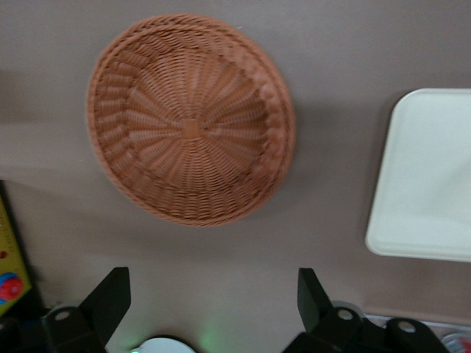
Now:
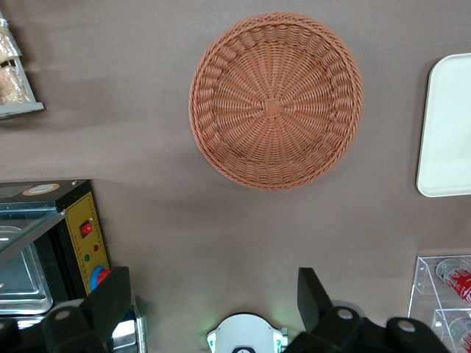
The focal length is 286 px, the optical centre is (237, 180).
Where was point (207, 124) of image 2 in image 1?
[114, 140]
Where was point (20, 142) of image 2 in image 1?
out of view
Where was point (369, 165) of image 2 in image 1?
[310, 207]
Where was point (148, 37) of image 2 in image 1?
[49, 27]
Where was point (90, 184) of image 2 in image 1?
[2, 185]
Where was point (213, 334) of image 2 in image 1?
[136, 352]
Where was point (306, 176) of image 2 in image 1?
[225, 214]
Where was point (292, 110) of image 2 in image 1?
[216, 135]
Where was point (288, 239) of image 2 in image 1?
[215, 272]
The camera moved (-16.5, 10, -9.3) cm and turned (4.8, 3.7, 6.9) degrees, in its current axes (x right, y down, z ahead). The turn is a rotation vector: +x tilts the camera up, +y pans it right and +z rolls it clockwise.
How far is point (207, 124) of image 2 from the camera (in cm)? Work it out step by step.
In image 1: (114, 140)
Lens distortion: small
Corrected for the turn = (114, 140) rotated by (-4.8, -3.7, -6.9) degrees = (90, 180)
Shift in x = 90 - 207 = -117 px
Pixels from centre = 90 - 237 = -147 px
Depth = (focal length * move right - pixels from centre * move ahead) / shift = (286 * (-16.5) - (-147) * (-9.3)) / (-117) = (-4719 - 1367.1) / (-117) = -6086.1 / (-117) = 52.0 cm
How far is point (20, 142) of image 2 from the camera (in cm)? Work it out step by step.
In image 1: out of view, so can't triangulate
Estimated depth ≈ 57.2 cm
